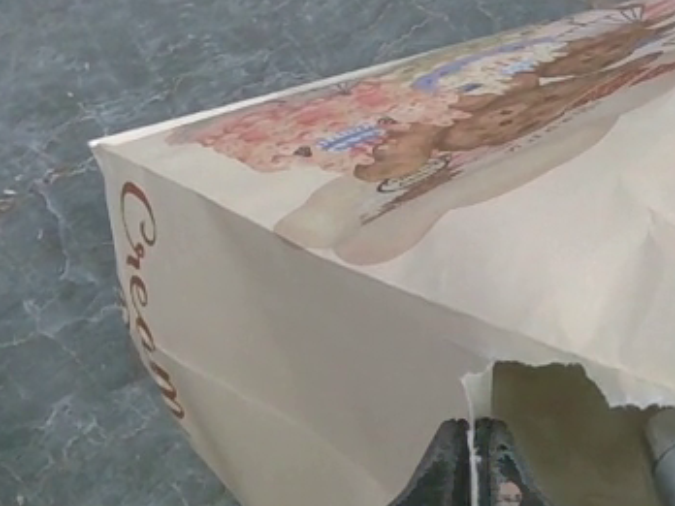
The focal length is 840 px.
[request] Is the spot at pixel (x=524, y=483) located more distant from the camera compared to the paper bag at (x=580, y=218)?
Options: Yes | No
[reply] No
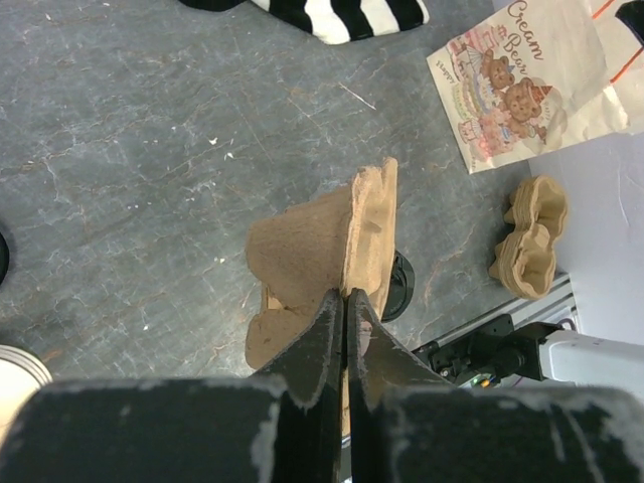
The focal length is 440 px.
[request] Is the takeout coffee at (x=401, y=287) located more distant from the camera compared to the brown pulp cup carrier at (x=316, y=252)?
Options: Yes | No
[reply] Yes
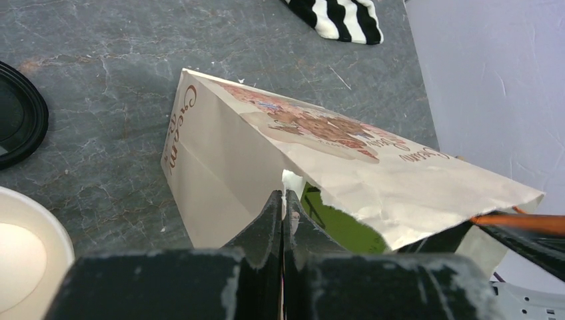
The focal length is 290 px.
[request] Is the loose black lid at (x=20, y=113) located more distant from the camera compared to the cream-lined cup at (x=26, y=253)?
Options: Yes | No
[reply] Yes
